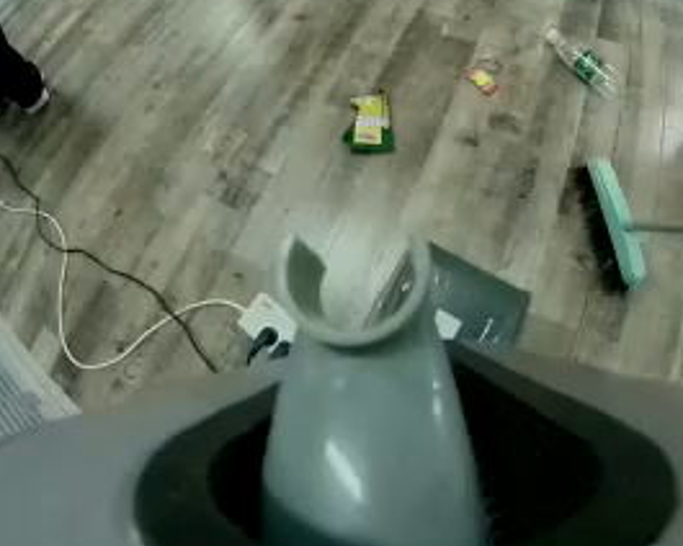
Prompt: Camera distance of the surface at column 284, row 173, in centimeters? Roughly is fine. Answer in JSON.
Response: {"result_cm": 86}

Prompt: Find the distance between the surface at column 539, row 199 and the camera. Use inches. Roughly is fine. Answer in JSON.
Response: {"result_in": 28}

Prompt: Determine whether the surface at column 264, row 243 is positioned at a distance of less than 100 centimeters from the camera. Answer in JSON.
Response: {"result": true}

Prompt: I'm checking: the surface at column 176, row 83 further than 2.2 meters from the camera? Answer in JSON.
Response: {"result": false}

